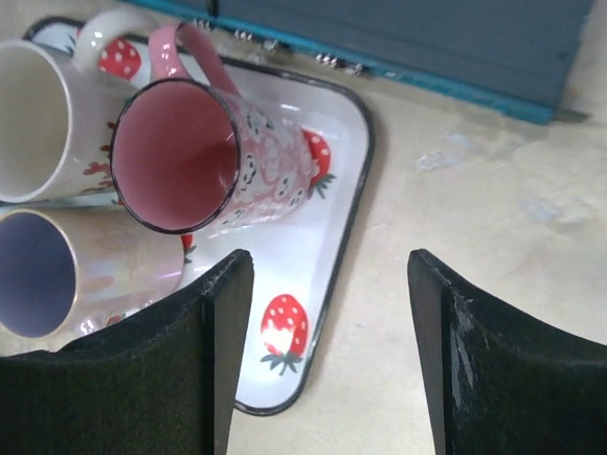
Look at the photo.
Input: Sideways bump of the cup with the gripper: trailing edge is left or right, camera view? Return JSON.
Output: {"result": "right"}
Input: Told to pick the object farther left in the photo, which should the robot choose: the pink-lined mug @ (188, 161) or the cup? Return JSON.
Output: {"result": "the cup"}
